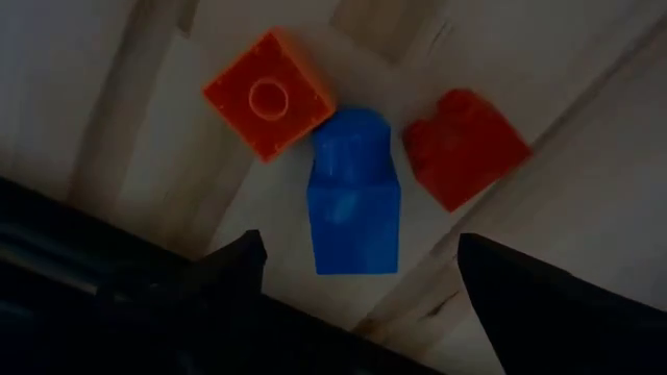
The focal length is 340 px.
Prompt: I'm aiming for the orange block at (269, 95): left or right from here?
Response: left

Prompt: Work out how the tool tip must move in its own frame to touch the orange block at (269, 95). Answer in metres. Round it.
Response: left by 0.03 metres, up by 0.05 metres, forward by 0.02 metres

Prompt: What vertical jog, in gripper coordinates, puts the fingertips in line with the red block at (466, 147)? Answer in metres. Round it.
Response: up by 0.03 metres

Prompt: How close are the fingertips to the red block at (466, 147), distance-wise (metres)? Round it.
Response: about 0.05 metres

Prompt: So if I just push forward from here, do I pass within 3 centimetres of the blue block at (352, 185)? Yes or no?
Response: yes

